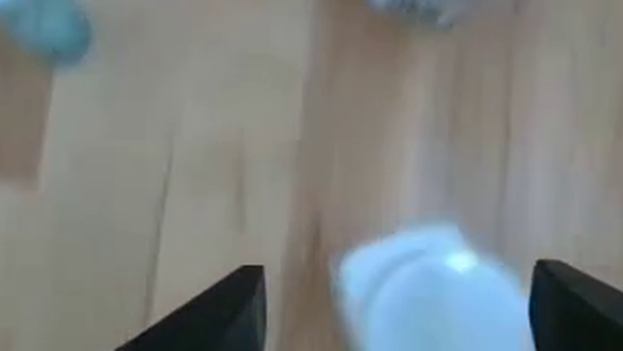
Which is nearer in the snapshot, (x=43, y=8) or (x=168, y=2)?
(x=43, y=8)

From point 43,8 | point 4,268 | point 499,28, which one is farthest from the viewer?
point 499,28

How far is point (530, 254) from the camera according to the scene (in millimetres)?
231

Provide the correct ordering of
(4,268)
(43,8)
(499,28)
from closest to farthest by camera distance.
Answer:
(43,8) → (4,268) → (499,28)

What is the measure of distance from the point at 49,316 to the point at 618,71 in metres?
0.23

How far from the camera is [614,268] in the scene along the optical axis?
9.14 inches

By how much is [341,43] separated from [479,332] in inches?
5.00

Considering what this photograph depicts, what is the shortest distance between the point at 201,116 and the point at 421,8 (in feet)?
0.29

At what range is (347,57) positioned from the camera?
233 millimetres

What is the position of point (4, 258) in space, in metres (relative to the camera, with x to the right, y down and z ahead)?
(-0.104, 0.028, 0.218)

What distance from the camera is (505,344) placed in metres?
0.14

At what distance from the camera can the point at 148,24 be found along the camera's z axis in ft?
0.75

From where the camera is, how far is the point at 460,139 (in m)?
0.23

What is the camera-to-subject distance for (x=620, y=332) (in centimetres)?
7.5

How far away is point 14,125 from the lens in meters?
0.22

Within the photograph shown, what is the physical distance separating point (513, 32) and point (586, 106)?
0.04 metres

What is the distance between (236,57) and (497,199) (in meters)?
0.11

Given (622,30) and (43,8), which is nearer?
(43,8)

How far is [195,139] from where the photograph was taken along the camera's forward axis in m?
0.23

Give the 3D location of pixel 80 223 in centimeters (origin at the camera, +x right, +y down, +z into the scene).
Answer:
(-7.9, 1.6, 22.1)

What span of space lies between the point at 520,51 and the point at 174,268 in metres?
0.15

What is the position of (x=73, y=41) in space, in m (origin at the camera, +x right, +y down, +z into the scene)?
(-0.080, -0.045, 0.217)
